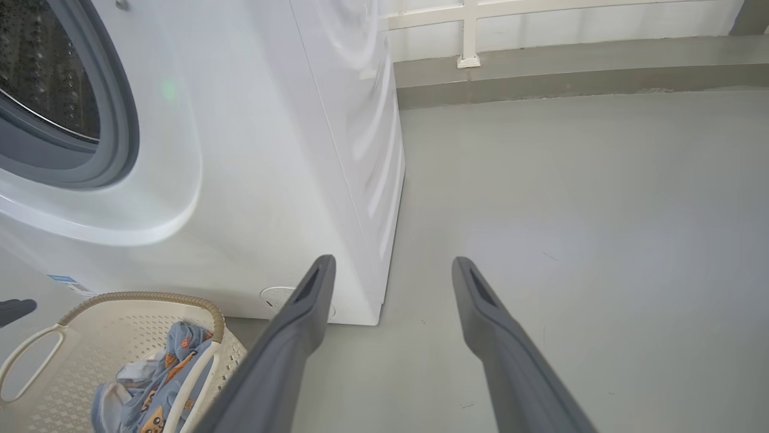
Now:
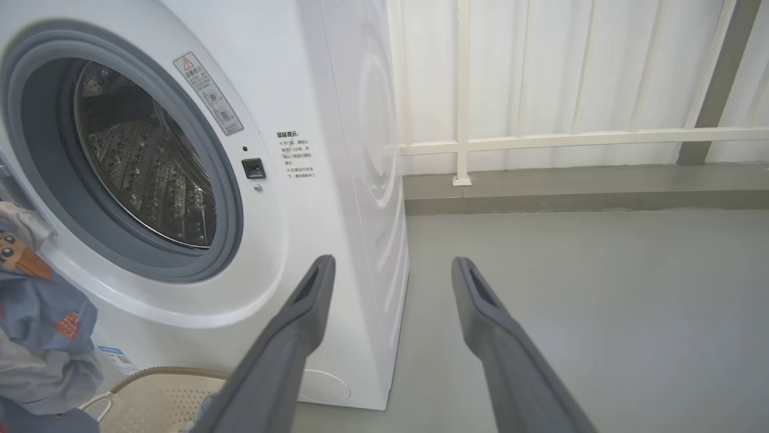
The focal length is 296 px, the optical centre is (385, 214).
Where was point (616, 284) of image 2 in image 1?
[652, 175]
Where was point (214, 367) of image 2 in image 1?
[175, 290]
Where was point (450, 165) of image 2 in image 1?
[454, 45]
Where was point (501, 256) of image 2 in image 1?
[513, 149]
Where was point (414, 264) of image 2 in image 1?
[410, 164]
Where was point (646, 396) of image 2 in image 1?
[683, 301]
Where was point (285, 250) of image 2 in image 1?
[192, 124]
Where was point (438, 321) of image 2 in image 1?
[438, 225]
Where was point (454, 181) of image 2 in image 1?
[459, 62]
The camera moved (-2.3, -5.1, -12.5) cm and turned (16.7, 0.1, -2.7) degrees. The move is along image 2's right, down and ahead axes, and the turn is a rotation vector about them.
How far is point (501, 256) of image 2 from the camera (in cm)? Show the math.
Match in image 1: (513, 149)
Lens distortion: small
Without the rotation = (513, 149) rotated by (-16.7, -0.1, 2.7) degrees = (511, 242)
Disparity in y = 242 - 256 = -14 px
Pixels from centre = 242 - 214 = 28 px
Depth = (focal length * move down - pixels from centre * move ahead) / disparity = (296 * (-5.1) - 28 * (-12.5)) / (-14) = (-1509.6 - (-350)) / (-14) = -1159.6 / (-14) = 82.8 cm
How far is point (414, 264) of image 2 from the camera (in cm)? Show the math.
Match in image 1: (410, 164)
Lens distortion: small
Without the rotation = (410, 164) rotated by (-16.7, -0.1, 2.7) degrees = (410, 252)
Disparity in y = 252 - 264 = -12 px
Pixels from centre = 252 - 214 = 38 px
Depth = (focal length * move down - pixels from centre * move ahead) / disparity = (296 * (-5.1) - 38 * (-12.5)) / (-12) = (-1509.6 - (-475)) / (-12) = -1034.6 / (-12) = 86.2 cm
